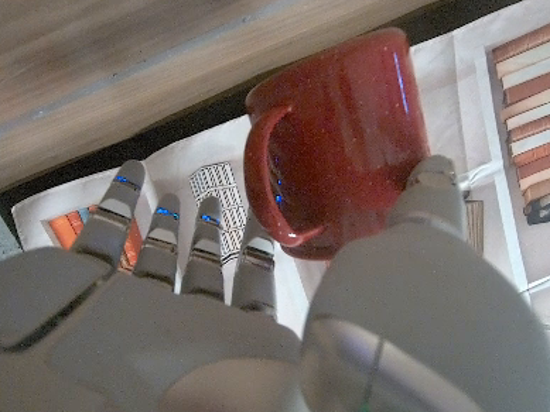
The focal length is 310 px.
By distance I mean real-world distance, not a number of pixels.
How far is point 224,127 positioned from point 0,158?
0.840ft

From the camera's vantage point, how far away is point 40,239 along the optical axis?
17.58 inches

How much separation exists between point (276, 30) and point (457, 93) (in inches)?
11.80

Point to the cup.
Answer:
(344, 137)

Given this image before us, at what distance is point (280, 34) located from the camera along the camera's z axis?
31.1 cm

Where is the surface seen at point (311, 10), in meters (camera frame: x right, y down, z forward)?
(0.031, -0.159, 0.286)

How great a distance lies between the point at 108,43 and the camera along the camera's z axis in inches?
7.34

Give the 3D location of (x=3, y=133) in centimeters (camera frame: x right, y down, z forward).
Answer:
(-22.9, -5.7, 25.3)

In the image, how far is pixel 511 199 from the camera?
50.0cm

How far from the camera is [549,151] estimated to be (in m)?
0.494

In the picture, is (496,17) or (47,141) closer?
(47,141)

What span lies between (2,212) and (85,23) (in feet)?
1.603

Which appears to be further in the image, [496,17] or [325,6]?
[496,17]

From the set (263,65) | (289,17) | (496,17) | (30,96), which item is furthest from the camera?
(496,17)

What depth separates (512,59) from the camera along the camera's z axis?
46.8 centimetres

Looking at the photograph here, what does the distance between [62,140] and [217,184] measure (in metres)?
0.193

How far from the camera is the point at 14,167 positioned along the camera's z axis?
0.366 meters

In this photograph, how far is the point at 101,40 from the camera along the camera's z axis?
18.0 centimetres
